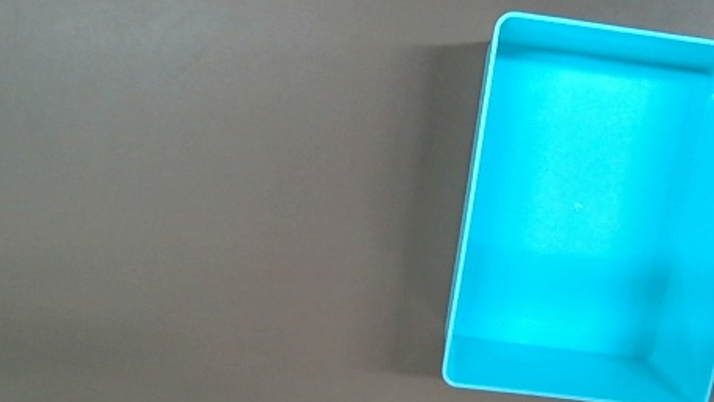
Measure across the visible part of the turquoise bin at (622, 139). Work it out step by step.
Real size ≈ 32.8 cm
Edge pixels: (585, 399), (642, 29)
Size in the image = √((642 - 585)² + (399 - 29)²) = 374 px
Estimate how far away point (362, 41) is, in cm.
58.4
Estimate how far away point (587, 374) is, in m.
0.590
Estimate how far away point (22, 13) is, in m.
0.578
